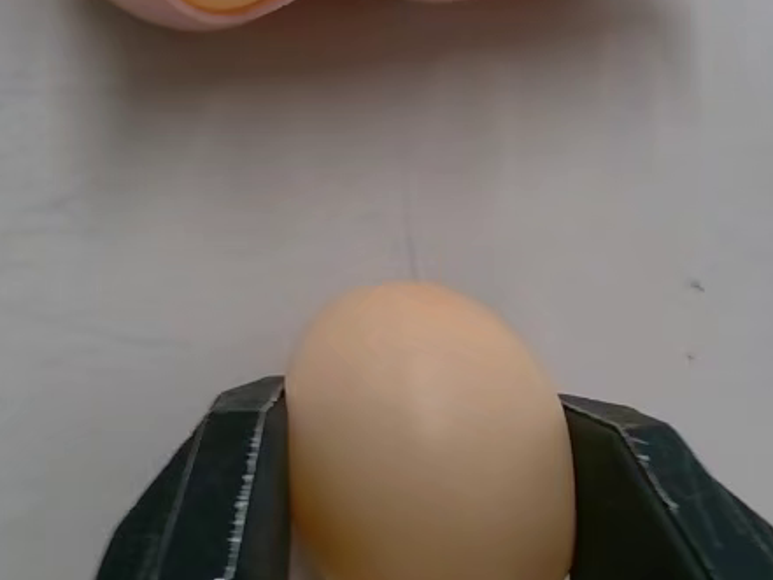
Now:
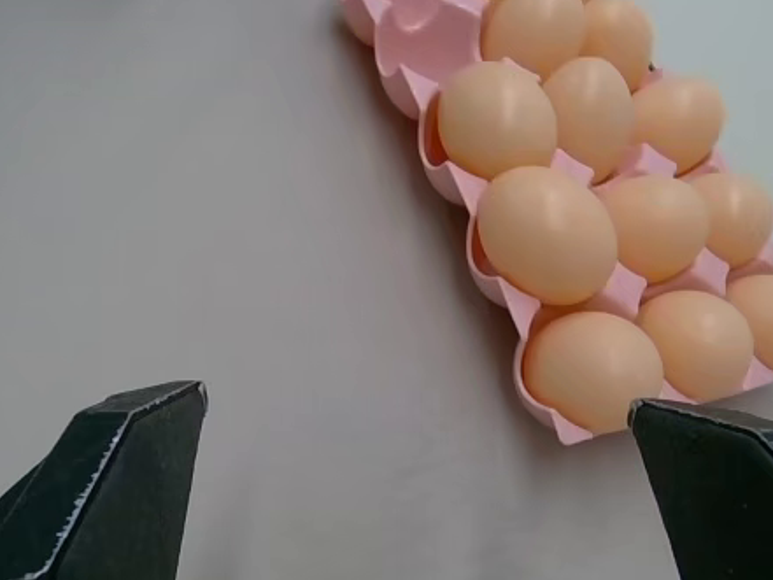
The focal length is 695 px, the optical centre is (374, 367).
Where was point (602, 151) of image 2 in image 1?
out of view
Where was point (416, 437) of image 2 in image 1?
out of view
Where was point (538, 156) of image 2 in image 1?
out of view
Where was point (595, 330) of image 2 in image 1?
out of view
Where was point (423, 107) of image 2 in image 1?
out of view
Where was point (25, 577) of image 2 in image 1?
on the gripper
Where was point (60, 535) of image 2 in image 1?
on the gripper
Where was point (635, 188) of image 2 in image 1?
out of view
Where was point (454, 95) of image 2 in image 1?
out of view
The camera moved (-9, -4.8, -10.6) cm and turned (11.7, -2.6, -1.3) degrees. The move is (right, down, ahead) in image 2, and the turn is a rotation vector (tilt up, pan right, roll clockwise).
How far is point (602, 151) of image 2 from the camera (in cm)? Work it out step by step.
In image 1: out of view, so can't triangulate
Depth ≈ 25.0 cm
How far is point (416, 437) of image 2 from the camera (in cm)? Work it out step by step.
In image 1: out of view, so can't triangulate
Depth ≈ 21.0 cm
